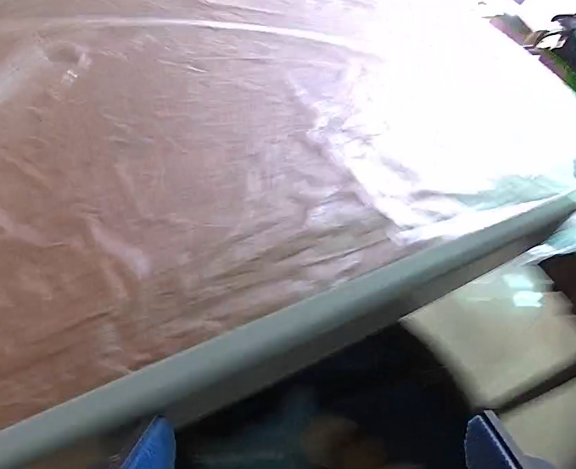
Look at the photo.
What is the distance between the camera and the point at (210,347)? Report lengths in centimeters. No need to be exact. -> about 11 cm
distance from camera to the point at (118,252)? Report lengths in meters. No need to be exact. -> about 0.17 m
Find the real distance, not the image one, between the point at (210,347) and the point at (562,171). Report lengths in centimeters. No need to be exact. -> about 30 cm
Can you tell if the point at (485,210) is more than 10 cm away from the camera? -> yes
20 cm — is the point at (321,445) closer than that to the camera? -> no
